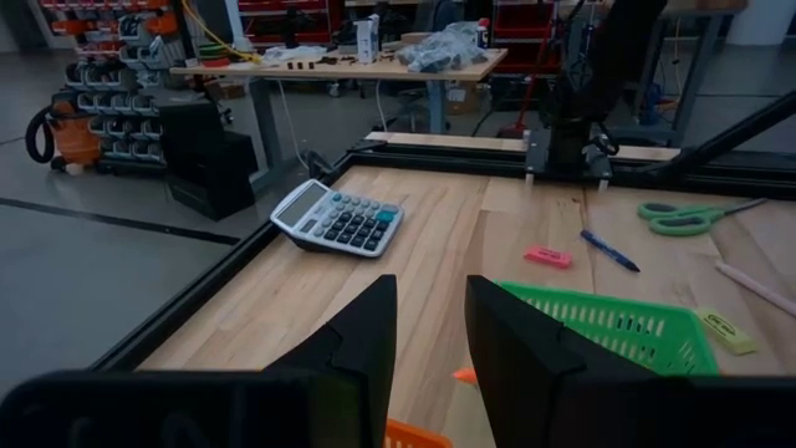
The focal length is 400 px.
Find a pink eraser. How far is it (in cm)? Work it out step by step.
Location: (540, 254)
Opposite edges: (528, 251), (570, 262)
Size in pixels = √((570 - 528)² + (262 - 251)²) = 43 px
Actual size ≈ 4.6 cm
Distance = focal length × actual size / size in pixels = 400 × 4.6 / 43 = 42.8 cm
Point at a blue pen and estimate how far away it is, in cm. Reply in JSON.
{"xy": [590, 237], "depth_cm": 48.2}
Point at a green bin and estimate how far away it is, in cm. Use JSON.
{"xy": [648, 331], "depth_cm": 30.9}
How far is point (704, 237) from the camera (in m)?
0.475
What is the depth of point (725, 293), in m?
0.391
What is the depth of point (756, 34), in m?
4.447
